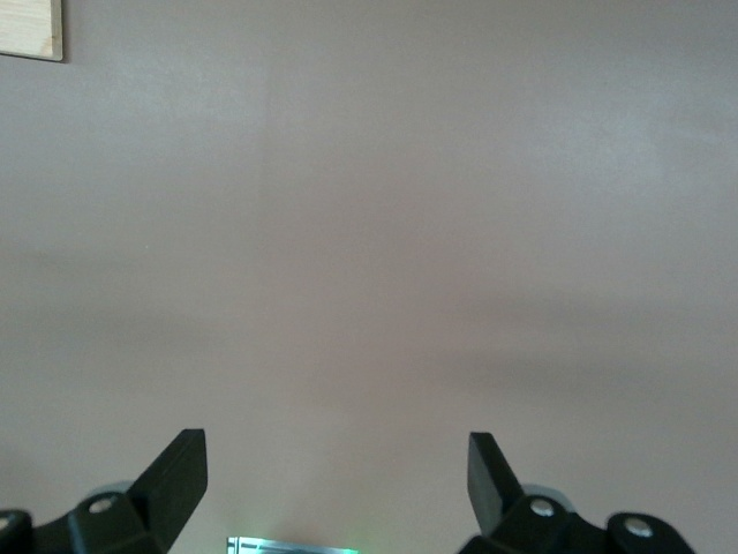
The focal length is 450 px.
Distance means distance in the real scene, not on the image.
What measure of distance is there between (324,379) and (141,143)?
0.369m

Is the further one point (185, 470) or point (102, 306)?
point (102, 306)

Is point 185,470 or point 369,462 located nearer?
point 185,470

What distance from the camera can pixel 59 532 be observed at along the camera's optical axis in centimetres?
10.4

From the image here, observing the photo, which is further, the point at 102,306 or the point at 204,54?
the point at 102,306

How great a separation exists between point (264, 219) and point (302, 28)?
0.222 m

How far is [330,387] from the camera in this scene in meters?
0.598

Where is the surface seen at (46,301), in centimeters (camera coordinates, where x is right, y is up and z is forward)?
(-42.4, -3.0, 57.6)

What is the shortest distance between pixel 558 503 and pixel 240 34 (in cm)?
55.0

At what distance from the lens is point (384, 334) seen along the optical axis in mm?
580

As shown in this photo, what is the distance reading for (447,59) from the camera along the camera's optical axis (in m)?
0.503

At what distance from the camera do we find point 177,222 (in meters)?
0.550

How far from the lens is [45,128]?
526mm

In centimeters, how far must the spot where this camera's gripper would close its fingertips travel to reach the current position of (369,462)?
50.0

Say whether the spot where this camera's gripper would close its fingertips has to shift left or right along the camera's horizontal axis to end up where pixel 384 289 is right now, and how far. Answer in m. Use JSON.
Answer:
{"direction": "right", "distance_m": 0.027}

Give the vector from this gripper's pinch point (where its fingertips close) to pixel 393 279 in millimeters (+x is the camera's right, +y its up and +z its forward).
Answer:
(38, 58, 399)

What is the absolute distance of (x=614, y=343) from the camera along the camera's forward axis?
578 millimetres

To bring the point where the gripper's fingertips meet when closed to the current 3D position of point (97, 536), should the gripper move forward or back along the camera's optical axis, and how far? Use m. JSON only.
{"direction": "back", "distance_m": 0.066}

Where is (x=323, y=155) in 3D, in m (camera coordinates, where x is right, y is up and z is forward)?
(-0.057, 0.146, 0.529)

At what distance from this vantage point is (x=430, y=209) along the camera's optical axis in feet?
1.779

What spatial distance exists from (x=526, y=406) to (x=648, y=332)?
18.4 cm

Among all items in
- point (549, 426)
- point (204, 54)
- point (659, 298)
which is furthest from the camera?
point (549, 426)

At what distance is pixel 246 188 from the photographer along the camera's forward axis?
1.770ft

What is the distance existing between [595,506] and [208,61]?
77.8 cm

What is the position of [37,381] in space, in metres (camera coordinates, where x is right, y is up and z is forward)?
(-0.456, -0.140, 0.602)

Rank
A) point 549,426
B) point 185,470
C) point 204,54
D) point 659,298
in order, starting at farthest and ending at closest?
point 549,426 > point 659,298 > point 204,54 > point 185,470

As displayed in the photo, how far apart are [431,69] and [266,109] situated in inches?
7.68
